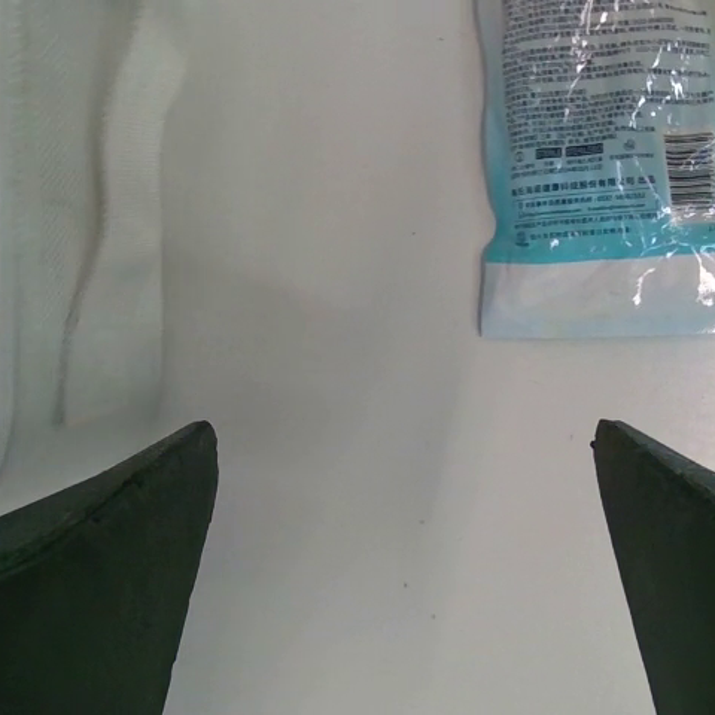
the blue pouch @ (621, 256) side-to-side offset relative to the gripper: Right by 2.8 inches.
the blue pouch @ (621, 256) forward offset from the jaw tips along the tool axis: 3.2 inches.
